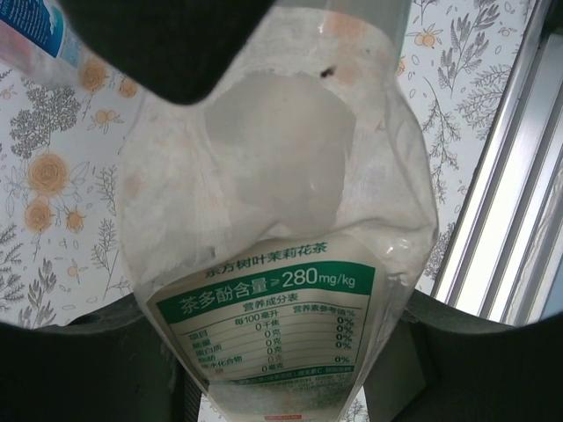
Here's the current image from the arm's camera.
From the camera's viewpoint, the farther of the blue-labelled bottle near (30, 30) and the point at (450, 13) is the point at (450, 13).
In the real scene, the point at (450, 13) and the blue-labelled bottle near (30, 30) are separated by 0.350 metres, point to point.
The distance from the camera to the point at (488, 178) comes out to 0.304 metres.
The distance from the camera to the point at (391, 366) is 0.086 metres.
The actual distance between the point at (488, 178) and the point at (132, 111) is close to 0.335 metres.
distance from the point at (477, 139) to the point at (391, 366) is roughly 0.285 metres
